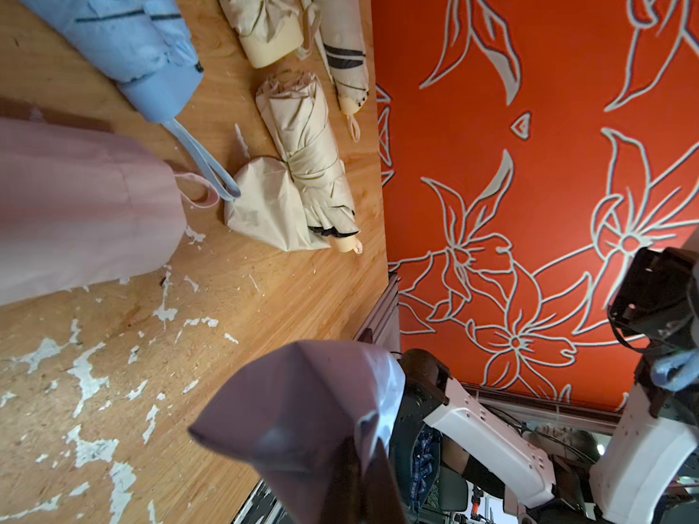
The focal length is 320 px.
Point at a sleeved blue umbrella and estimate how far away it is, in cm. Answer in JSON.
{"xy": [130, 35], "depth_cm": 15.3}
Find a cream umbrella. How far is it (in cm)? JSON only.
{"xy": [292, 102], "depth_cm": 26.4}
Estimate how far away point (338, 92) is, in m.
0.421
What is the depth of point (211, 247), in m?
0.251
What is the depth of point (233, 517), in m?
0.293
